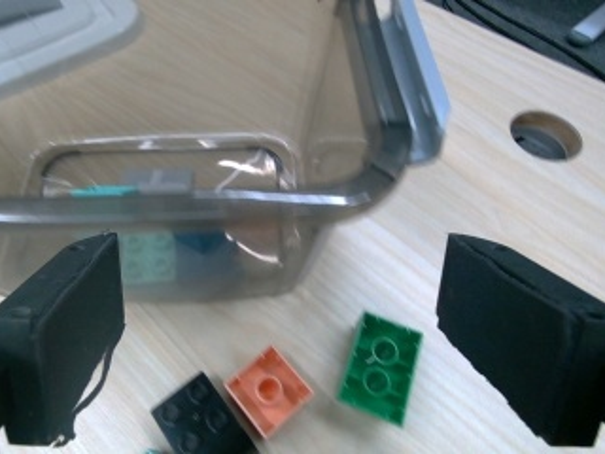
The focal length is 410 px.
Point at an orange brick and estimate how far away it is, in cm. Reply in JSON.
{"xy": [271, 392], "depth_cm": 20.4}
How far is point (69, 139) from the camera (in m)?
0.31
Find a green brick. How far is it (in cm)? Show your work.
Location: (379, 366)
Opposite edges: (368, 412), (396, 321)
Span in the image = √((396 - 368)² + (412 - 321)²) = 95 px
True span ≈ 4.7 cm
Distance = focal length · true span / span in the image = 410 · 4.7 / 95 = 20.3 cm
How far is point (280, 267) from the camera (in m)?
0.21
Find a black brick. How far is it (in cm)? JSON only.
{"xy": [199, 419], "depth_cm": 19.7}
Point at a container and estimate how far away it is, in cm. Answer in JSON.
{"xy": [360, 190], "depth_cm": 12.8}
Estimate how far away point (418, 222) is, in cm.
27.1
